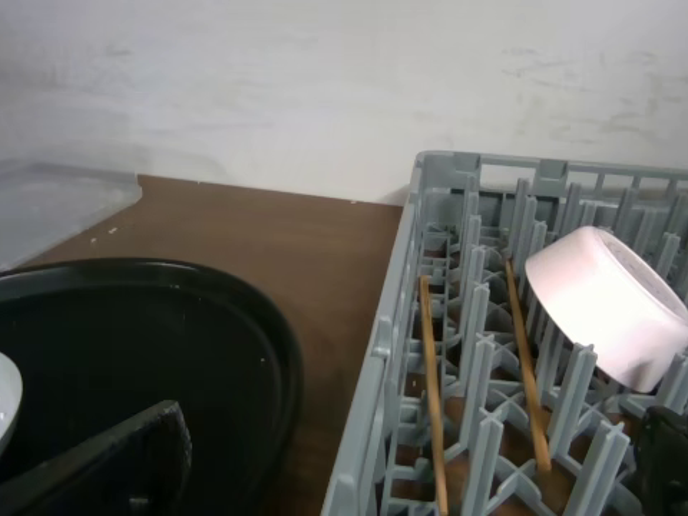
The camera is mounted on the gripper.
Moving straight along its axis, the tool tip reaches the level of the stick at pixel (433,394) after 17 cm.
The lateral correction needed for the white-pink bowl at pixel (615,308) is to the right.
The forward distance from the fingertips along the gripper's pointing direction to the white-pink bowl is 17 cm.
